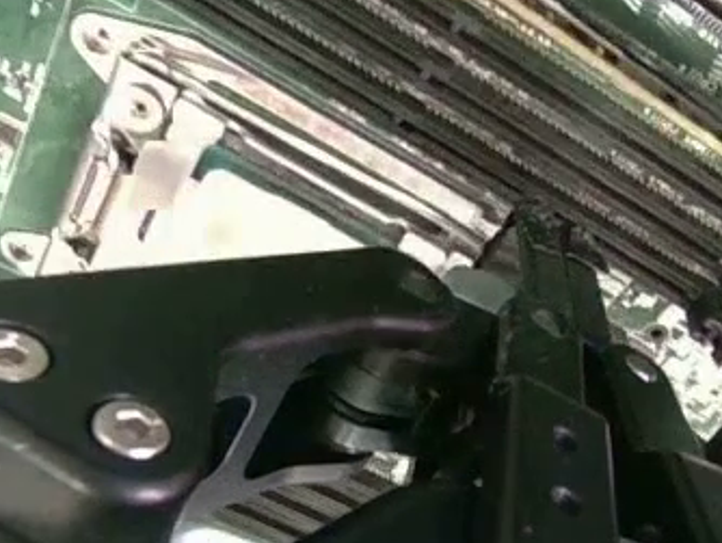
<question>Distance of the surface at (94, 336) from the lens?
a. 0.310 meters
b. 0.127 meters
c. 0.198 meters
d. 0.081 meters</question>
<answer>d</answer>
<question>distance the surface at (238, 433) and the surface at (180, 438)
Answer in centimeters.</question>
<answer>2.0 centimeters</answer>
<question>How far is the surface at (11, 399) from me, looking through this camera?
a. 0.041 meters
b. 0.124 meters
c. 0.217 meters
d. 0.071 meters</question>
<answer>d</answer>
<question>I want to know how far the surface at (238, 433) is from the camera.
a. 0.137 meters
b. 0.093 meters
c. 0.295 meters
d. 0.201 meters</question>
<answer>b</answer>
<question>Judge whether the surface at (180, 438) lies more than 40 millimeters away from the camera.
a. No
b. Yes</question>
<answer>b</answer>
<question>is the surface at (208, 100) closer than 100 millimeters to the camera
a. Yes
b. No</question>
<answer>b</answer>
